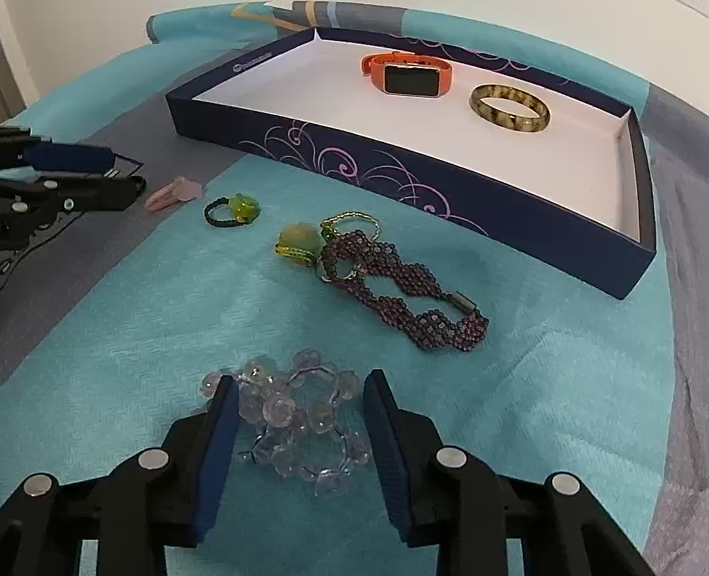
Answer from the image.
**What's the camera's distance to the surface at (187, 388)?
A. 2.2 inches
B. 3.4 inches
C. 5.0 inches**
C. 5.0 inches

**The surface at (409, 311) is how far from the camera?
A. 5.9 inches
B. 9.4 inches**
A. 5.9 inches

**Work out how far the surface at (230, 273) is from the camera's viewpoint.
A. 6.4 inches
B. 3.0 inches**
A. 6.4 inches

